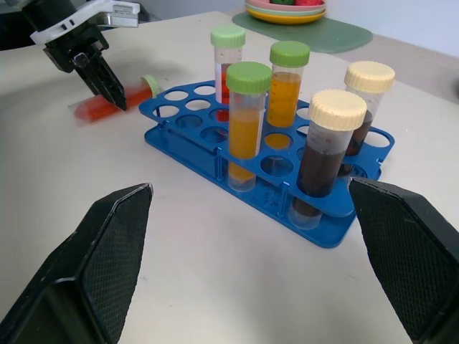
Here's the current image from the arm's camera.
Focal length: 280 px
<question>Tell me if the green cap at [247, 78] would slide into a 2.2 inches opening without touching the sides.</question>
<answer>Yep</answer>
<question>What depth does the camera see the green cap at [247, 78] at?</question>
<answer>About 7.7 inches</answer>
